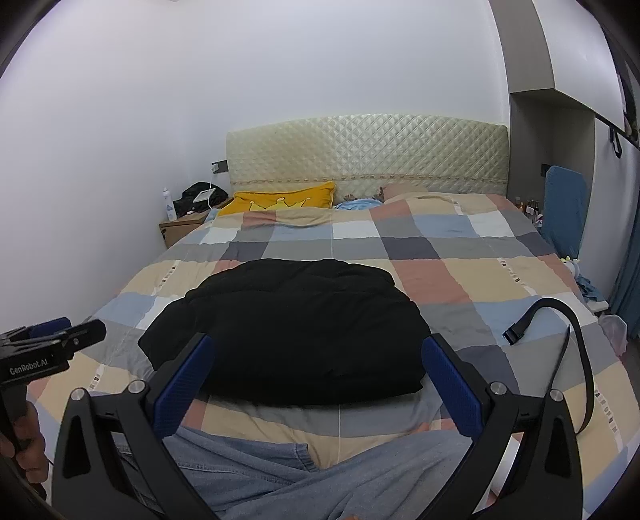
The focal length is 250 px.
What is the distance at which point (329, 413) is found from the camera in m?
0.356

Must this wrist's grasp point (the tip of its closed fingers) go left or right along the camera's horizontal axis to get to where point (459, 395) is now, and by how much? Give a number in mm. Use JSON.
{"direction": "right", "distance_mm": 51}

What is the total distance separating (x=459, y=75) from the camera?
94.9 cm

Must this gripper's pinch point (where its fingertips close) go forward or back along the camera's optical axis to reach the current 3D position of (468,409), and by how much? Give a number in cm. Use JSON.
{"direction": "back", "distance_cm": 6.6}

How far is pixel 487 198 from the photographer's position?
0.976 m

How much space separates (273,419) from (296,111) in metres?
1.511

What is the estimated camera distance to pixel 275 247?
0.952 m

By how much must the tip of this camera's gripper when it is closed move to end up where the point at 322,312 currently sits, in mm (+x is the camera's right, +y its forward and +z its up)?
(7, 268, -42)

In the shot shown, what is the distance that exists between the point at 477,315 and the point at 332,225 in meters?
0.713

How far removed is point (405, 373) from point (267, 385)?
0.212 meters

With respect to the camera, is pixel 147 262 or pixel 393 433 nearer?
pixel 393 433

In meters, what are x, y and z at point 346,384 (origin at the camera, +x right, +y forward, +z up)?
(0.043, 0.335, -0.179)

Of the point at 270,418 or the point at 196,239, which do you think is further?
the point at 196,239

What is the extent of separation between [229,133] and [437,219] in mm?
1333

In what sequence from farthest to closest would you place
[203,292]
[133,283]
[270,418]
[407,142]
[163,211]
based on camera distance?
1. [163,211]
2. [407,142]
3. [133,283]
4. [203,292]
5. [270,418]

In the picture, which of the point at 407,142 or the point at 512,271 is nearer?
the point at 512,271

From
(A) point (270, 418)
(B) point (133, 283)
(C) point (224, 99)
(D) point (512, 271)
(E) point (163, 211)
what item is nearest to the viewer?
(A) point (270, 418)

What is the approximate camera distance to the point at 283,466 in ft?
0.867

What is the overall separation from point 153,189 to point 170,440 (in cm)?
160.4

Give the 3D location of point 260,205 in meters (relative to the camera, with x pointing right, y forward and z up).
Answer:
(-0.302, 1.261, 0.313)

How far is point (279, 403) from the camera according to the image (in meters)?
0.369

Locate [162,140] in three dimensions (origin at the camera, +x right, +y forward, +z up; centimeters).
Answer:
(-110.2, 134.4, 87.9)

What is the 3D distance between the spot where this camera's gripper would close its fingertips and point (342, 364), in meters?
0.243

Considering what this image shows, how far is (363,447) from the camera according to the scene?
29.8 centimetres

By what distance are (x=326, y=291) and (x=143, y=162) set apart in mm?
1565

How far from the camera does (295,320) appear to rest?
0.385 meters

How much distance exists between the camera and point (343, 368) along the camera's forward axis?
33.9cm
